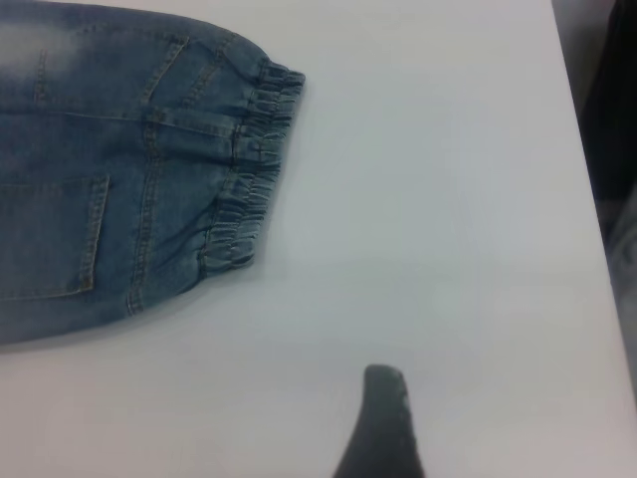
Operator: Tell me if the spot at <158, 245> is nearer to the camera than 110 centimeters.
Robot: yep
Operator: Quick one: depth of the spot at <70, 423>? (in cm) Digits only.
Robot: 40.8
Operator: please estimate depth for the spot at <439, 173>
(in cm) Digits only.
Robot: 50.3
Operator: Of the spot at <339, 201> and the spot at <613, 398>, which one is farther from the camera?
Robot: spot at <339, 201>
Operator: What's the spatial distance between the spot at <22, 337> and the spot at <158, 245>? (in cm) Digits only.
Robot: 11.5
